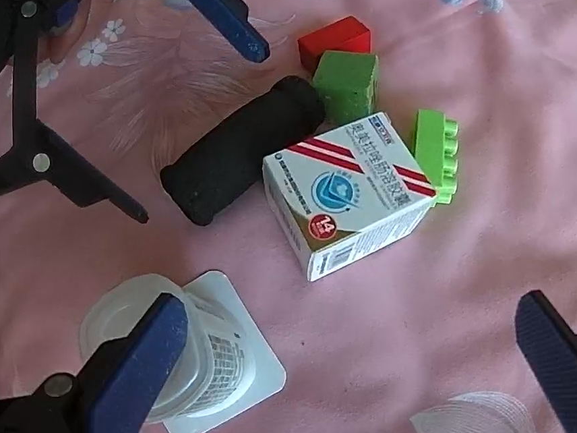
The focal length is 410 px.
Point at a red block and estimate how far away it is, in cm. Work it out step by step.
Position in the image: (348, 34)
Edge pixels: (300, 55), (369, 30)
Size in the image = sqrt((369 - 300)**2 + (55 - 30)**2) = 73 px
Actual size ~ 4.3 cm
Distance from the camera = focal length * actual size / size in the image = 410 * 4.3 / 73 = 24.2 cm
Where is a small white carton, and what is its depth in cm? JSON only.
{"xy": [348, 191], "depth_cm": 15.3}
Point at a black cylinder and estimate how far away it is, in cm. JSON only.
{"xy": [217, 170], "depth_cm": 17.4}
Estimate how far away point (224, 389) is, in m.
0.131
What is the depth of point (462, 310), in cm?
17.2
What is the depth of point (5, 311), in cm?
16.5
